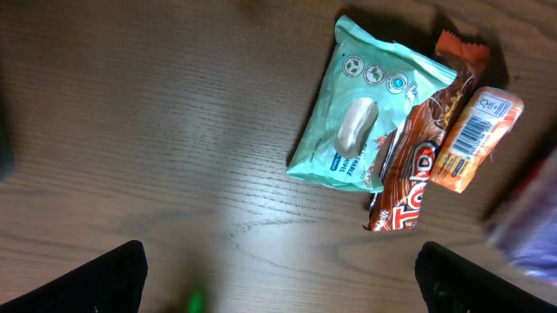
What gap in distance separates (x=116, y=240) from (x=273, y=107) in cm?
21.2

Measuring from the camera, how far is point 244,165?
0.813 ft

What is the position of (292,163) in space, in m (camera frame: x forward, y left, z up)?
(0.232, -0.011, -0.006)

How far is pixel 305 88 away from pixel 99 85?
0.155 meters

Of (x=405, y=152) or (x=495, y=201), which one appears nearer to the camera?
(x=405, y=152)

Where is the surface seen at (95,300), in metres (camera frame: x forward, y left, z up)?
(0.071, 0.047, -0.036)

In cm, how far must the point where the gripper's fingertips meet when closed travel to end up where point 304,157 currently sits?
13.1

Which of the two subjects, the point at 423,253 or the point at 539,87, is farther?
the point at 539,87

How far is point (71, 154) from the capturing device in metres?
0.237

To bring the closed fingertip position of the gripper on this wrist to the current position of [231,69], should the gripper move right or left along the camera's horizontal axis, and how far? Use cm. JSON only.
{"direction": "left", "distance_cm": 3.5}

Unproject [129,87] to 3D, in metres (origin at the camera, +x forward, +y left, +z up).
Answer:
(0.212, 0.114, 0.053)

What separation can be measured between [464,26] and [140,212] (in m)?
0.310

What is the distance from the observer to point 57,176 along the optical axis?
24.6 cm

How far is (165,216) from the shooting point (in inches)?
10.68

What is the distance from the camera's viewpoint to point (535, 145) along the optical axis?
25.0 cm

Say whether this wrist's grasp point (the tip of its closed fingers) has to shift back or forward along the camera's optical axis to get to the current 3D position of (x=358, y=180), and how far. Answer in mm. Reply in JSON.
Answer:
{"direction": "forward", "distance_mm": 114}

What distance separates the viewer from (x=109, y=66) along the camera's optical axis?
0.204 meters

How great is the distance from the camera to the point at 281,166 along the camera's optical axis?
25.0 cm

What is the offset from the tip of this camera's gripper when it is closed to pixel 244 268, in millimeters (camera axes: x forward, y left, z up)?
(214, 37, -88)

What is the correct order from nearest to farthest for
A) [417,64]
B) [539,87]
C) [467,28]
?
1. [417,64]
2. [467,28]
3. [539,87]

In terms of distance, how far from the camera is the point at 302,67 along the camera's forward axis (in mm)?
210

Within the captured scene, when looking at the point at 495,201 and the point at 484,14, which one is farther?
the point at 495,201

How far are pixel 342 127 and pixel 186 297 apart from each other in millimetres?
275

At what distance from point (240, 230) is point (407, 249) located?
0.181m

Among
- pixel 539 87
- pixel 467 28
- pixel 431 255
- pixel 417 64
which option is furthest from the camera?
pixel 539 87

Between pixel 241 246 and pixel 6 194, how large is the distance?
0.219m

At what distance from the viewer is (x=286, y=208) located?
0.893 feet
